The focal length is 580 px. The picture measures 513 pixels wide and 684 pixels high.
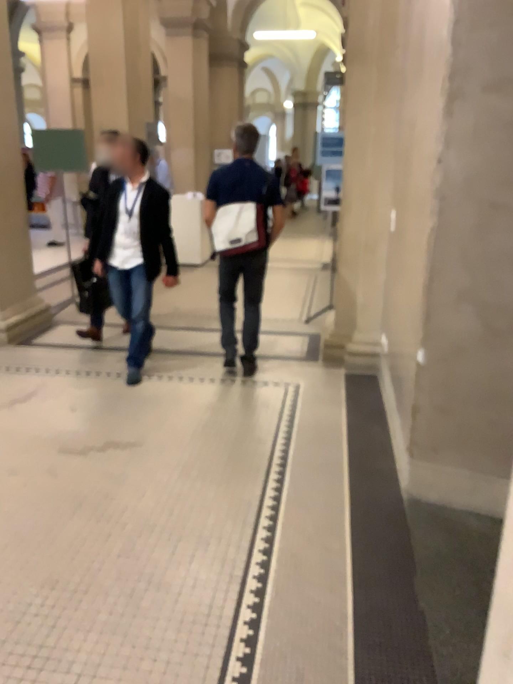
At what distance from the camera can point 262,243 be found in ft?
13.5

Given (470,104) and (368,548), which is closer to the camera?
(470,104)

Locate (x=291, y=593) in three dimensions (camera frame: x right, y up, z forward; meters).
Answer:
(0.13, -0.95, 2.16)

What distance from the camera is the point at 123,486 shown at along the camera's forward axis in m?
2.86

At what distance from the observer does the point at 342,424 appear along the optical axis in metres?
3.57

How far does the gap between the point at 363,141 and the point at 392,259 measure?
0.96 metres

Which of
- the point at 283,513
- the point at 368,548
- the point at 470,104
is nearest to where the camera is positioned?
the point at 470,104

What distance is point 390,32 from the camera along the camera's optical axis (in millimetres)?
3711

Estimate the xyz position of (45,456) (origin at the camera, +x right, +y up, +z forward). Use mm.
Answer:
(-1157, -638, 3145)

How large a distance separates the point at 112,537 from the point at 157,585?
375mm

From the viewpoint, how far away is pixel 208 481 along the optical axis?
9.60 feet

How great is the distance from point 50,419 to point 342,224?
8.55 ft

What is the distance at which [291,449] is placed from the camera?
10.7 feet

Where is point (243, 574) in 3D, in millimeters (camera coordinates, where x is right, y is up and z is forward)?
(-57, -918, 2258)

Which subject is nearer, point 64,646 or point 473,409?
point 64,646

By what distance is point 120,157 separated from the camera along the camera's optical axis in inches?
157

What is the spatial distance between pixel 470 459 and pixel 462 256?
3.06ft

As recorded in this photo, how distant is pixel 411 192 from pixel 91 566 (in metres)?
2.78

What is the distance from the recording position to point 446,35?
2.23m

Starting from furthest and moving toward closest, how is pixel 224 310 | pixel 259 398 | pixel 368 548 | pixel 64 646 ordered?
pixel 224 310
pixel 259 398
pixel 368 548
pixel 64 646

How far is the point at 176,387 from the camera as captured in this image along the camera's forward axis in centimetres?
412

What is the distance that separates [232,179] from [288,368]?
1.51 m

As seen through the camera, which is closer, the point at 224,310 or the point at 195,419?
the point at 195,419
